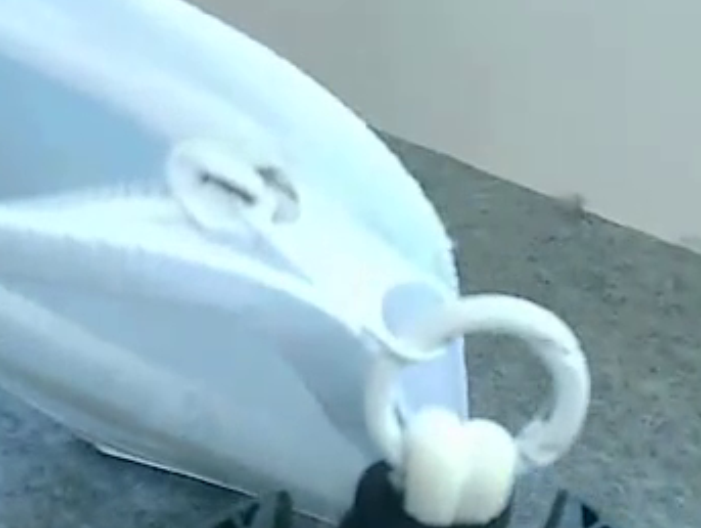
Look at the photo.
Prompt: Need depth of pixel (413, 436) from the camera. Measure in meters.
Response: 0.107 meters from the camera.

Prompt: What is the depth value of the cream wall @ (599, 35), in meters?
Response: The depth is 0.428 meters.

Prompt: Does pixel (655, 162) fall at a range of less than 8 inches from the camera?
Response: Nope

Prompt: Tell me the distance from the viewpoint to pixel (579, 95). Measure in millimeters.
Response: Looks like 443 millimeters.

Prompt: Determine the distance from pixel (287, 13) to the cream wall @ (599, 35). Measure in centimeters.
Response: Just about 18.9 centimeters.

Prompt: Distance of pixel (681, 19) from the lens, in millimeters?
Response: 402 millimeters from the camera.

